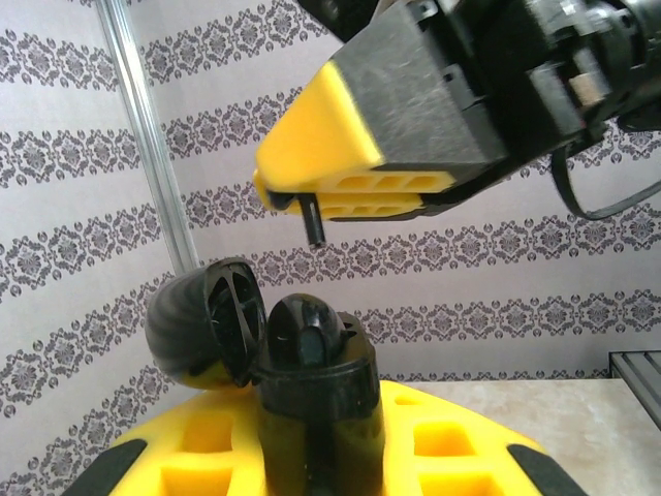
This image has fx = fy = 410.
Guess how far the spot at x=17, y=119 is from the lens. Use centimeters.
54.0 cm
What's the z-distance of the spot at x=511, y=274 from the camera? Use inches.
25.6 in
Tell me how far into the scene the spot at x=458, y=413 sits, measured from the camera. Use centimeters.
7.1 cm
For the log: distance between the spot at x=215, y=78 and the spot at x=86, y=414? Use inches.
22.4 in
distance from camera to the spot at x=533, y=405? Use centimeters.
56.8 cm
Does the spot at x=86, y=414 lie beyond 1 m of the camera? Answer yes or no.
No
